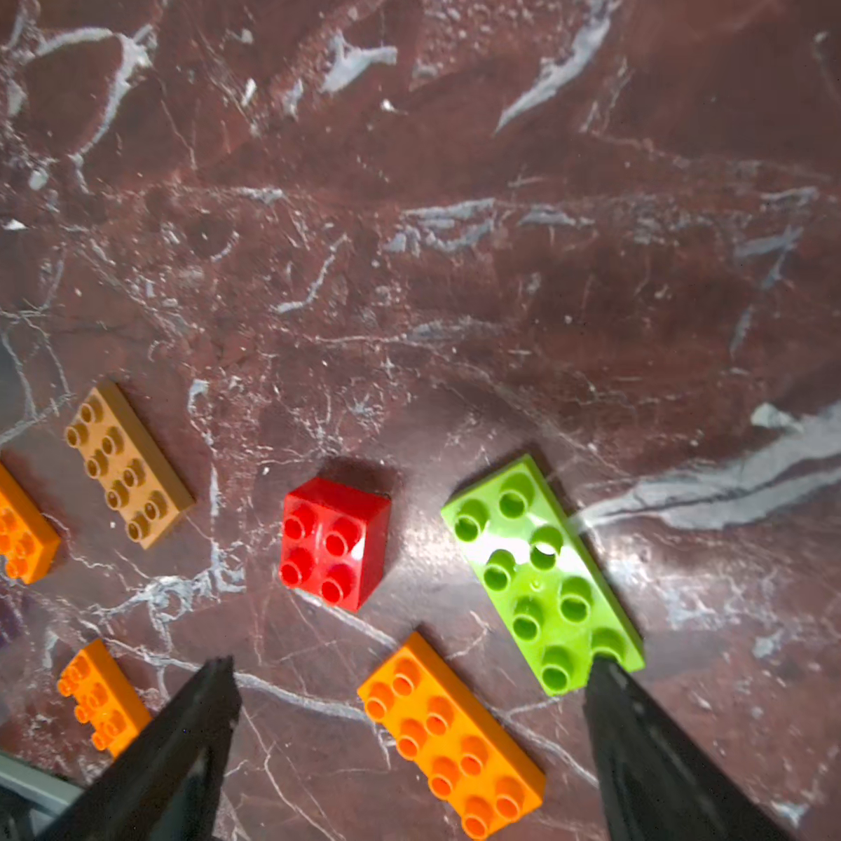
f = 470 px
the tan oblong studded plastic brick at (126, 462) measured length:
6.4 cm.
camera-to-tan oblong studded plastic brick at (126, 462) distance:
20.4 cm.
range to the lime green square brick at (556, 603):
14.2 cm.
